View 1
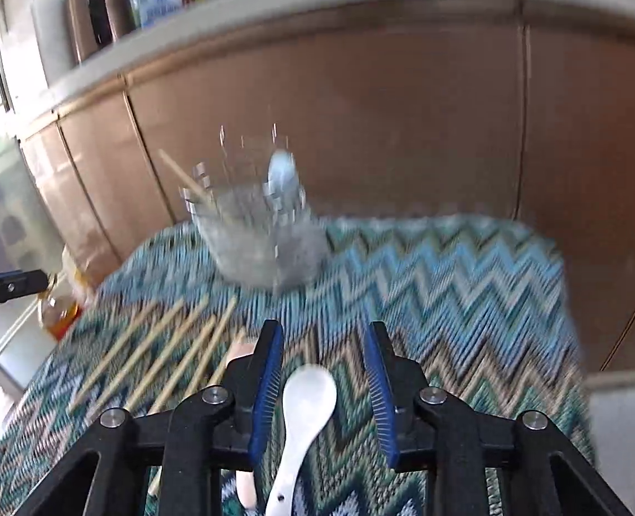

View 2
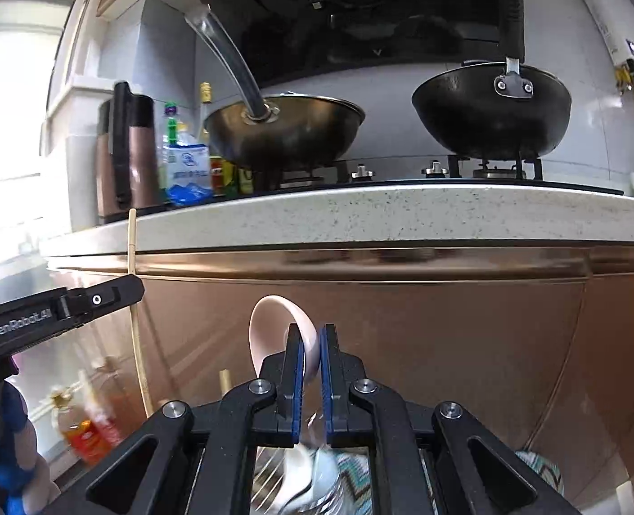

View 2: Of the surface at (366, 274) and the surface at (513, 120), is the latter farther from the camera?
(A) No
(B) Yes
(B) Yes
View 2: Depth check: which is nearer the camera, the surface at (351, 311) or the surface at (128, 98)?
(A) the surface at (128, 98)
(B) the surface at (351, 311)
(B) the surface at (351, 311)
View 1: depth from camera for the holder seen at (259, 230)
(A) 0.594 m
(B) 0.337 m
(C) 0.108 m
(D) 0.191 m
(B) 0.337 m
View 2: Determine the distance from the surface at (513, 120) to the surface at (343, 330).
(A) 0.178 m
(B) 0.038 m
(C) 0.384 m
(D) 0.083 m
(C) 0.384 m
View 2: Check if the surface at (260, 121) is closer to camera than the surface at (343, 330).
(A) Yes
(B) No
(B) No
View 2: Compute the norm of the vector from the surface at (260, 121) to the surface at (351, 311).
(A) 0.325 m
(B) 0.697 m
(A) 0.325 m
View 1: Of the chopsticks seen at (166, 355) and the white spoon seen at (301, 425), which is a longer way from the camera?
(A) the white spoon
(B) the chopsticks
(B) the chopsticks
